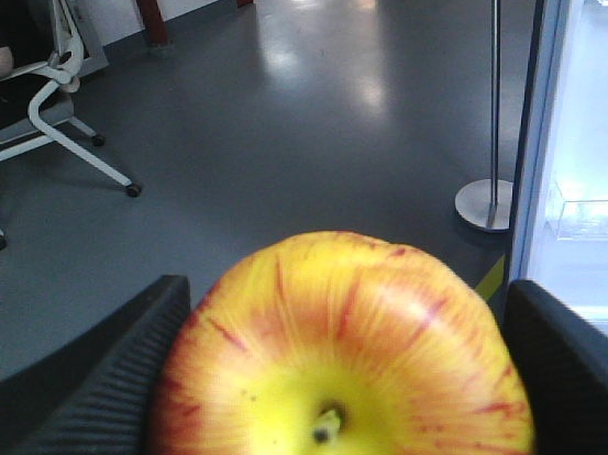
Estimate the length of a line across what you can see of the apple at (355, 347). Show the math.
Physical size ≈ 5.7 cm
Edges: (173, 347), (505, 347)
Size in the image = 505 - 173 = 332 px
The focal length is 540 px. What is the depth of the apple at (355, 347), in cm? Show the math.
Depth = focal length × physical size / size in the image = 540 × 5.7 / 332 = 9.3 cm
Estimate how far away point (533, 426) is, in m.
0.091
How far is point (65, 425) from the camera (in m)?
0.067
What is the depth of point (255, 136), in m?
2.479
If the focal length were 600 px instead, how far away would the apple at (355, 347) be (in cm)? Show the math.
Depth = focal length × physical size / size in the image = 600 × 5.7 / 332 = 10.3 cm
